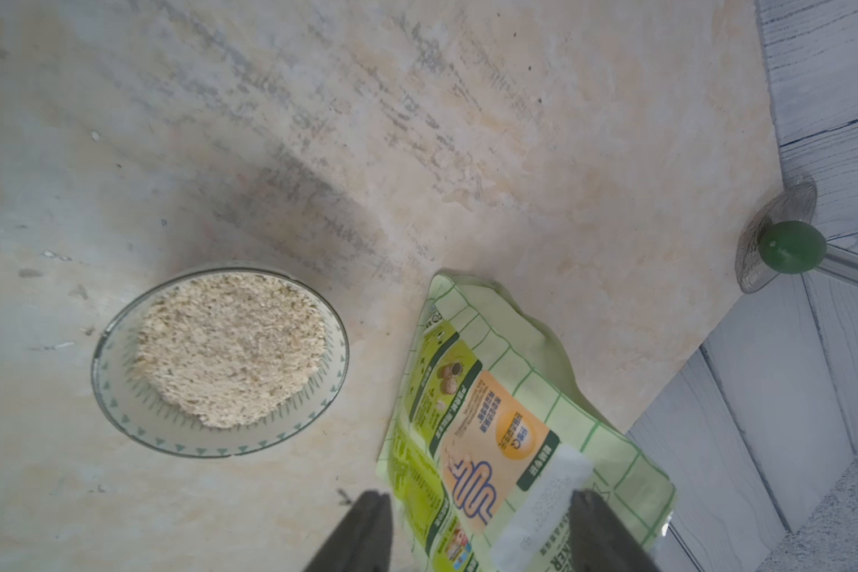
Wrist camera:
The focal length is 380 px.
### Find the left/right offset of the breakfast bowl located at [115, 397] relative to the tips of the gripper. Tell me briefly.
It comes to 17.3 cm left.

### Robot, how far forward along the gripper's pointing direction is the breakfast bowl located at [115, 397] from your fingertips? Tell me briefly.
Approx. 8.1 cm.

